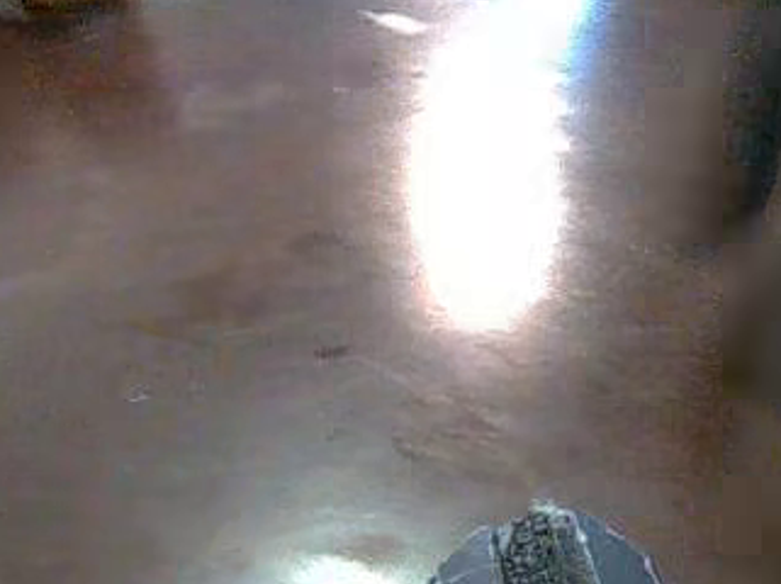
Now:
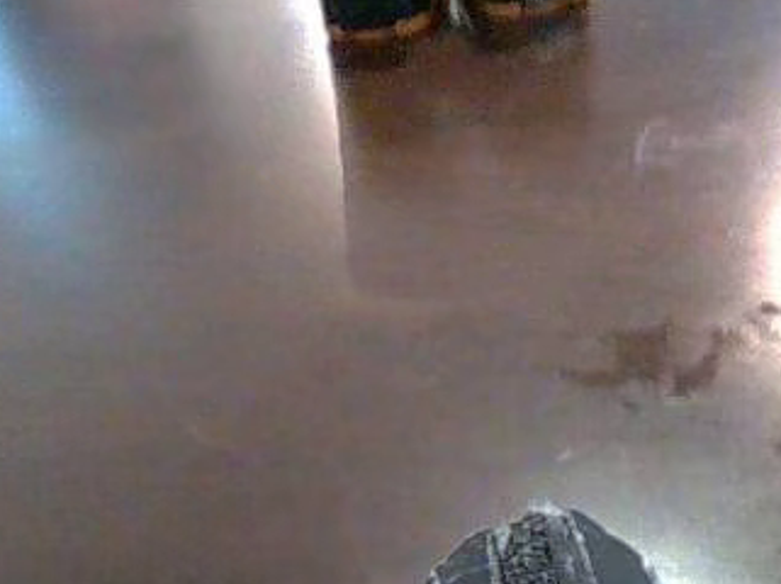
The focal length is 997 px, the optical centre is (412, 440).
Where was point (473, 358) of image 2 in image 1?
[42, 328]
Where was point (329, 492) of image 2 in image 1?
out of view
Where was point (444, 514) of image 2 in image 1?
[25, 474]
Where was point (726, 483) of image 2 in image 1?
[284, 394]
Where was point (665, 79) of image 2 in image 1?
[209, 49]
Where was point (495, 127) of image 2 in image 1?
[46, 109]
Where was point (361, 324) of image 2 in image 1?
out of view
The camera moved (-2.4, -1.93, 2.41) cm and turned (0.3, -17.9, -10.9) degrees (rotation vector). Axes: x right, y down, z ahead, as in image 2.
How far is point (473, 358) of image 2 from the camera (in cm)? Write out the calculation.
Match in image 1: (42, 328)
Lens distortion: small
Corrected for the turn = (42, 328) rotated by (-0.3, 17.9, 10.9) degrees = (393, 304)
Disparity in x = 393 - 473 = -80 px
Pixels from centre = 393 - 412 = -19 px
Depth = (focal length · move right - pixels from centre · move ahead) / disparity = (997 · (-2.4) - (-19) · 2.41) / (-80) = (-2392.8 - (-45.79)) / (-80) = -2347.01 / (-80) = 29.3 cm
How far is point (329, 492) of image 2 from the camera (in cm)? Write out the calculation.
Match in image 1: out of view, so can't triangulate
Depth by eye ≈ 25.8 cm
